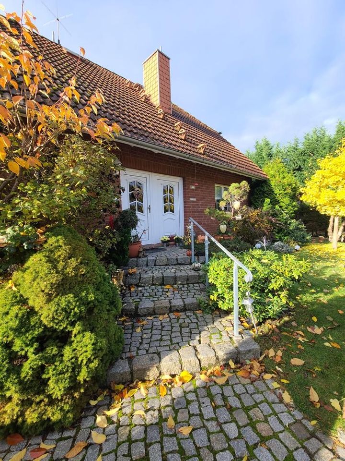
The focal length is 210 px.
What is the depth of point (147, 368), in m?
2.100
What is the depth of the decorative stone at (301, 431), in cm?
161.4
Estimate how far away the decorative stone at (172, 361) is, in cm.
214.1
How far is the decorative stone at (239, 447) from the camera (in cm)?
149.4
